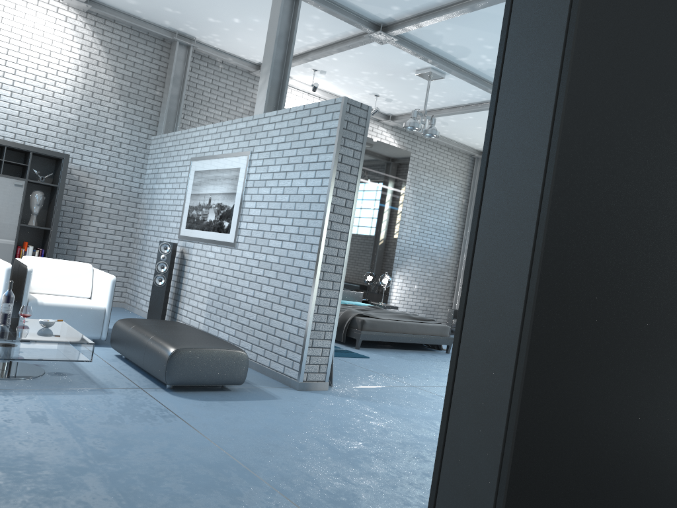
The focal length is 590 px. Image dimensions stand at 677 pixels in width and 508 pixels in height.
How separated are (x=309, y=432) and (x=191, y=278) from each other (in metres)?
3.53

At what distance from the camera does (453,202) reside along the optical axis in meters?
12.6

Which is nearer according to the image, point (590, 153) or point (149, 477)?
point (590, 153)

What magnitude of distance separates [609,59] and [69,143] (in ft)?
27.5

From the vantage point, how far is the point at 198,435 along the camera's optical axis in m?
3.35

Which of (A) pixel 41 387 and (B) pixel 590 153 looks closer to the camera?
(B) pixel 590 153

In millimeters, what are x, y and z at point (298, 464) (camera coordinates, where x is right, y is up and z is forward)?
(-214, -1125, 3133)

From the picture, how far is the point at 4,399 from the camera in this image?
3448 mm

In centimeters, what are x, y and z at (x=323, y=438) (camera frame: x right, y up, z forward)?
(-9, -115, 366)

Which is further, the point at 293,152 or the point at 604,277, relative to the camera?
the point at 293,152

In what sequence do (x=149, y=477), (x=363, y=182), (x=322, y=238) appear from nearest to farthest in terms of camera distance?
(x=149, y=477), (x=322, y=238), (x=363, y=182)

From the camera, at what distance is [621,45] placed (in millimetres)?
495

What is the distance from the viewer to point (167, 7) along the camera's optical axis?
7.51 meters

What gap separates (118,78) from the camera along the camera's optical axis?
8135 mm

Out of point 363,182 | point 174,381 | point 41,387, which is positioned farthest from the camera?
point 363,182

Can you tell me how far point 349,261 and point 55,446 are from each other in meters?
8.08

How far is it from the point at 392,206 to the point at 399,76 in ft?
10.1

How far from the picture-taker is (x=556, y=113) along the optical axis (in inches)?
17.9

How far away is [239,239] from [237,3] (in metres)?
3.03

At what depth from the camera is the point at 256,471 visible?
2933 millimetres

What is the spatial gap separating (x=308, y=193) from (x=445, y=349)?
516 centimetres

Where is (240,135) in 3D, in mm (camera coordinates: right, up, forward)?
(-1061, 1282, 6336)

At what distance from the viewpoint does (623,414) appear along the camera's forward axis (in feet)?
1.81
